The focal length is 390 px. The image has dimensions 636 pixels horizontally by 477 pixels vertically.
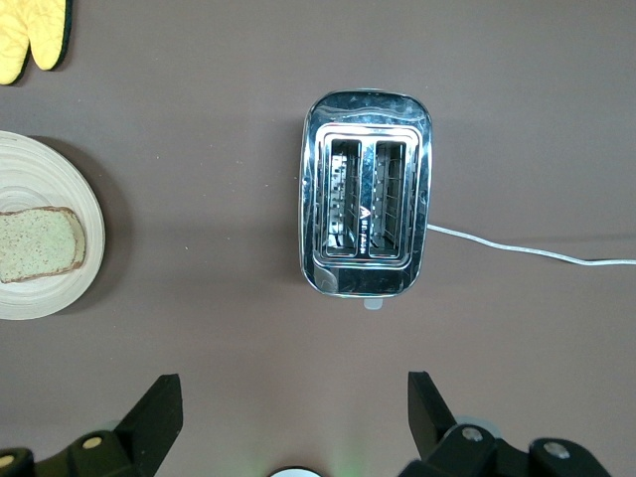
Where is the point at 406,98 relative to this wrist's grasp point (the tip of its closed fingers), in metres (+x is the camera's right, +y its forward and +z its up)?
(0.110, 0.275, 0.221)

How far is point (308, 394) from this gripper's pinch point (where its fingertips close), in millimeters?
567

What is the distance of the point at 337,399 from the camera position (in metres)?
0.691

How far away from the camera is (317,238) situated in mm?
461

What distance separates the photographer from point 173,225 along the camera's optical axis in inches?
25.07

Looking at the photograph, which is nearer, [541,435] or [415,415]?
[415,415]

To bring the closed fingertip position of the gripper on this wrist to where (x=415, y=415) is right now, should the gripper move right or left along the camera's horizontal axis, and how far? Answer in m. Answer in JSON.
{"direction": "right", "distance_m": 0.045}

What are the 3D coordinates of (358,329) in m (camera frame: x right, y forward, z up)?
(0.066, 0.668, -0.155)

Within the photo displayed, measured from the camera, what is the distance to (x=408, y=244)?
47.0 cm

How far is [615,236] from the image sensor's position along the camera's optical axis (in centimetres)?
64.1

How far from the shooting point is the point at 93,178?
2.049 feet

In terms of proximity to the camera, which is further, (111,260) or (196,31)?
(111,260)

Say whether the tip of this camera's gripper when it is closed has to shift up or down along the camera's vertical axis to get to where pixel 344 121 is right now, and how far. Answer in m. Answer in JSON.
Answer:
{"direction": "up", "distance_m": 0.193}

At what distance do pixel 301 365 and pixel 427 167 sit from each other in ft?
1.356

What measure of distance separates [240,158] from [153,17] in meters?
0.248

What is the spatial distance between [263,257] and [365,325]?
21.0 cm

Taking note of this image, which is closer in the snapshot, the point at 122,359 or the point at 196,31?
the point at 196,31

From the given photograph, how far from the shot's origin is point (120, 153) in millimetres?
618

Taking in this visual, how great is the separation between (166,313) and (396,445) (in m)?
0.481

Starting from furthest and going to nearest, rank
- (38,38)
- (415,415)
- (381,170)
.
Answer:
(38,38) > (381,170) > (415,415)

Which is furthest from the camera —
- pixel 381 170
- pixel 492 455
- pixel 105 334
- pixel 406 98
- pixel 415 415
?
pixel 105 334

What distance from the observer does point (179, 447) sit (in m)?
0.705

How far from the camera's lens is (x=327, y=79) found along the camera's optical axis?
599 mm

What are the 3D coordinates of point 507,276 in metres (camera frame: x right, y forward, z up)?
(0.319, 0.653, -0.063)

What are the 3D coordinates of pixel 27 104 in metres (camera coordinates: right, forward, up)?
(-0.465, 0.604, 0.215)

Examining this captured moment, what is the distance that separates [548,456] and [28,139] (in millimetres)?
729

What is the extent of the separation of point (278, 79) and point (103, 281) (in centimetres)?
44.8
